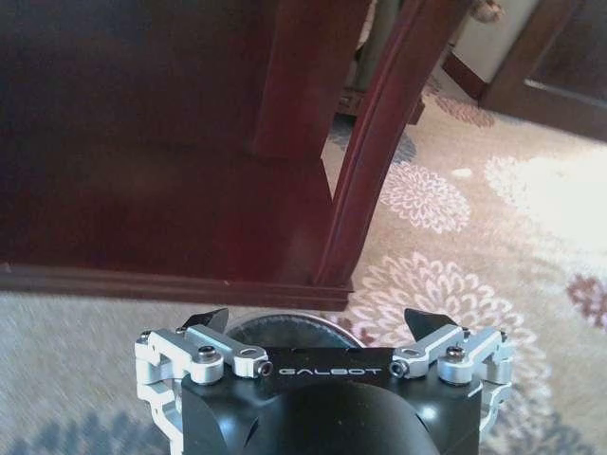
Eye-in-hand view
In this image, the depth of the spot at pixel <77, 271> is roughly 56.1 centimetres.
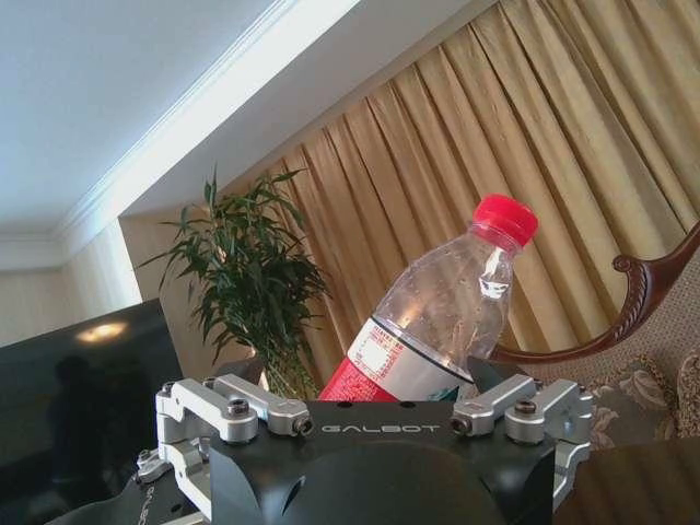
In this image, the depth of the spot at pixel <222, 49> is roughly 200.1 centimetres.
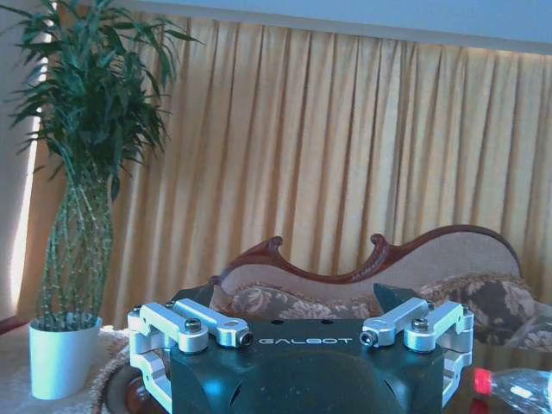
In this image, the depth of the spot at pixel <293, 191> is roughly 240.3 centimetres.
